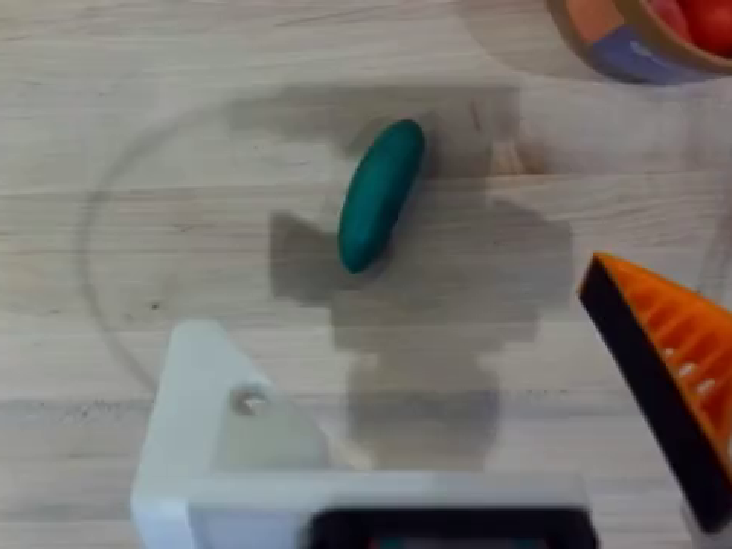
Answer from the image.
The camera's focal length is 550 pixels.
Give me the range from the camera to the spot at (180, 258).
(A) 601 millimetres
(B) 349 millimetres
B
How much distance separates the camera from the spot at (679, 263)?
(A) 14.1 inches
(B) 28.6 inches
A
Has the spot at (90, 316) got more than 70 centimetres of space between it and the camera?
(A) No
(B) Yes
A
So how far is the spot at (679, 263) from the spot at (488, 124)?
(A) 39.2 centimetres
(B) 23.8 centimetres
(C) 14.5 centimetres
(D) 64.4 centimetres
C
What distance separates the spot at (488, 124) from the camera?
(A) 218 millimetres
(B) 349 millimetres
B
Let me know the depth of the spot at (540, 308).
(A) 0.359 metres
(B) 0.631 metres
A
